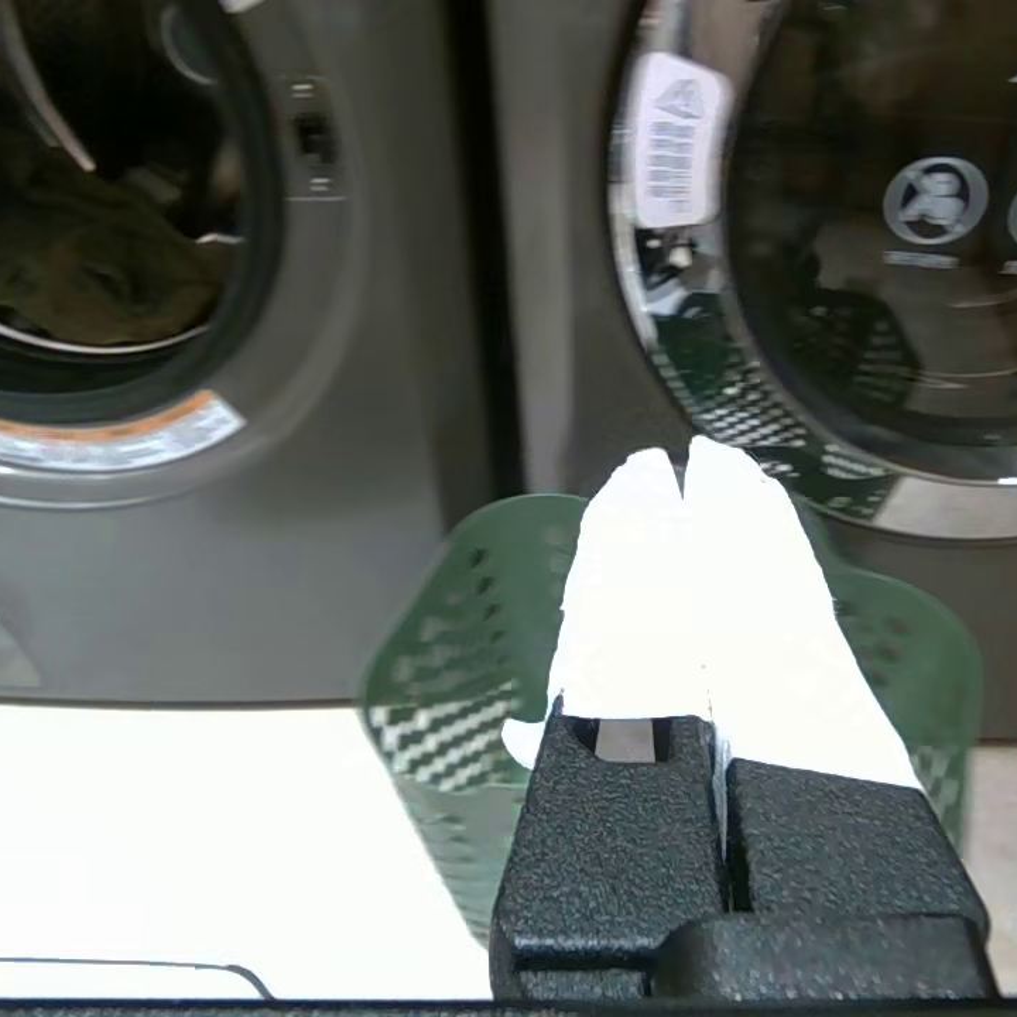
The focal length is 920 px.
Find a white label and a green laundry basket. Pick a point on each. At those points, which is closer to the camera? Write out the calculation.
White label: at (680, 89), depth ~ 51.1 cm
Green laundry basket: at (454, 680), depth ~ 73.6 cm
Depths: 51.1 < 73.6
Closer: white label
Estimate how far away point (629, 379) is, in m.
0.651
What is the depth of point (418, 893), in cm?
81.2
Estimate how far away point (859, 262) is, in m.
0.575
